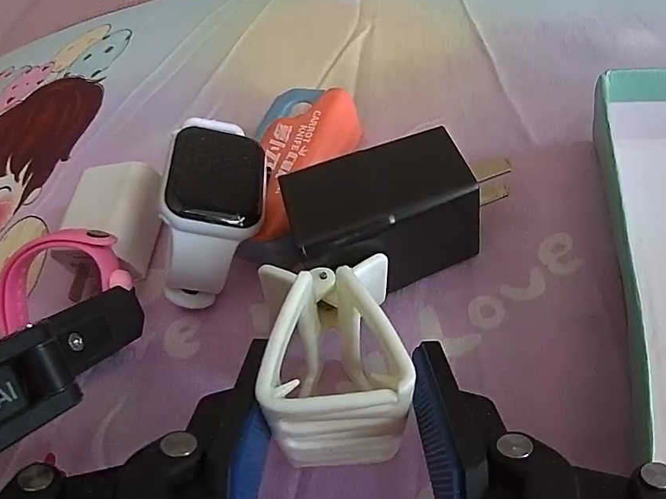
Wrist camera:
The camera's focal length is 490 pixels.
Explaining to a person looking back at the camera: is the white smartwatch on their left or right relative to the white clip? Right.
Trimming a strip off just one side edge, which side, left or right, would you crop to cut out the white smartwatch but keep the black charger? Left.
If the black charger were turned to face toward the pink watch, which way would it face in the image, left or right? Left.
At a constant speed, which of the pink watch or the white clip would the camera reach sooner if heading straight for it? The white clip.
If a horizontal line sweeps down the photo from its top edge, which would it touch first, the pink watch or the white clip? The pink watch.
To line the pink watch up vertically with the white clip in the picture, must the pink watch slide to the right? Yes.
